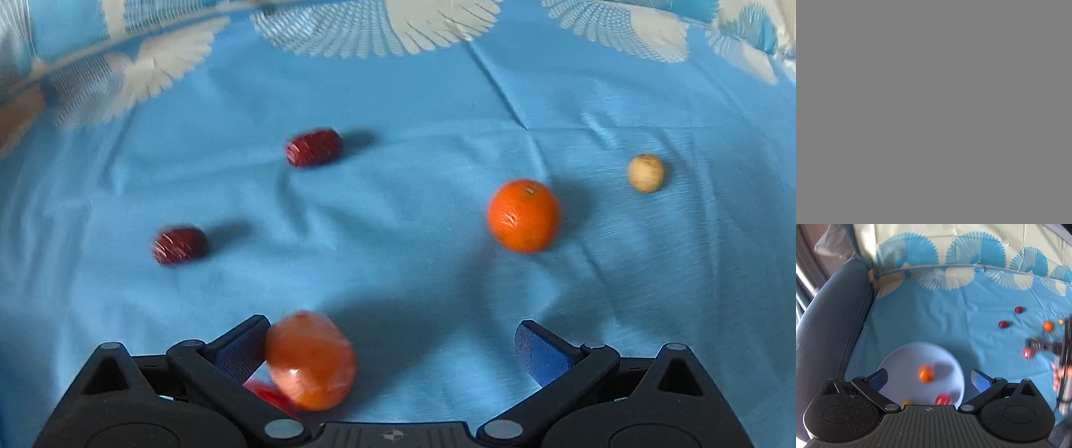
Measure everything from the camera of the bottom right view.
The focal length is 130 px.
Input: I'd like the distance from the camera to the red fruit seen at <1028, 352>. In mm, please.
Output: 252 mm.
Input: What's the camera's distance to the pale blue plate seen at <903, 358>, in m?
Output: 0.297 m.
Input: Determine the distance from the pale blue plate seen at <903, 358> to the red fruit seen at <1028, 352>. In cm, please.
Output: 31.3 cm.
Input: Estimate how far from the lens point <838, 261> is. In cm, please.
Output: 56.4 cm.
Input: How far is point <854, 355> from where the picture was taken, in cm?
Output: 32.7 cm.
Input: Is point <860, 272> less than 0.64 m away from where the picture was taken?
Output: Yes.
